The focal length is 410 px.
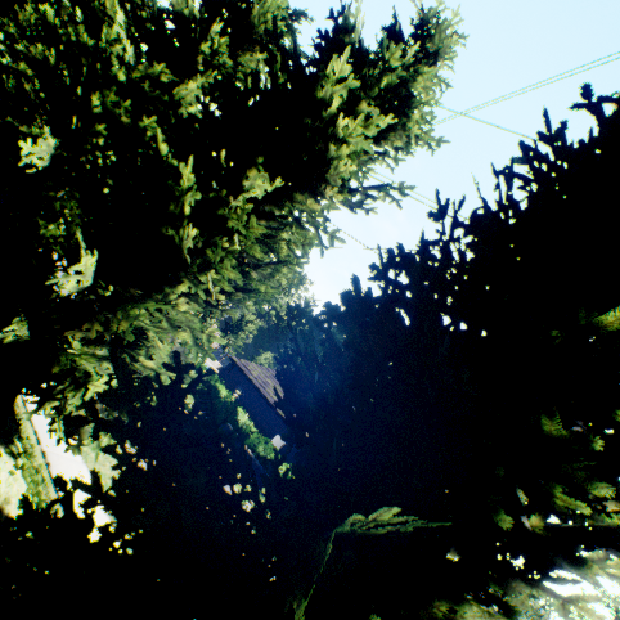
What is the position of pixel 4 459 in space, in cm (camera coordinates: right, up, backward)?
(-436, -215, -581)

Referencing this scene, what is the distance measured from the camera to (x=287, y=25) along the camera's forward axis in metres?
12.2

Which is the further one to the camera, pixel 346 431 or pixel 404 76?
pixel 404 76

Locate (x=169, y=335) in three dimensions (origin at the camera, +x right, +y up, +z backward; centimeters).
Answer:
(-241, -45, -709)

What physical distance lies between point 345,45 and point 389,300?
240 inches

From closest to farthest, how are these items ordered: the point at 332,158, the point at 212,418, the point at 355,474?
the point at 212,418
the point at 355,474
the point at 332,158

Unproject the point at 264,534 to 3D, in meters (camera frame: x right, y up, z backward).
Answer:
(-0.35, -1.72, -3.03)

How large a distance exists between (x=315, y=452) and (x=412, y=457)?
1032mm

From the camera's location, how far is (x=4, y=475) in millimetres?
5634

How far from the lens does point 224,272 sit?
6777 millimetres

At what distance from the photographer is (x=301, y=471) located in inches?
167

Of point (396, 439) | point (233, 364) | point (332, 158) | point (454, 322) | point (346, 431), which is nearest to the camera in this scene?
point (396, 439)

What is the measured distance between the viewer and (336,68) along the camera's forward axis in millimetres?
6434

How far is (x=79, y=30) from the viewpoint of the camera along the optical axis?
13441 millimetres

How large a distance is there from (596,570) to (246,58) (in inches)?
508

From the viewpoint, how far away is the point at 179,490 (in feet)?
12.1

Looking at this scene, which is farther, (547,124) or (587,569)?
(547,124)

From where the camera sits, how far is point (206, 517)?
9.04 ft

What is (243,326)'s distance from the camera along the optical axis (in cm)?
5670

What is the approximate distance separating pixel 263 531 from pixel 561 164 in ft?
15.2

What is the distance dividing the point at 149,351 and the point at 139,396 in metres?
3.35

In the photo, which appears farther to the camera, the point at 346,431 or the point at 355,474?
the point at 346,431

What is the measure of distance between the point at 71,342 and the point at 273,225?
11.8ft
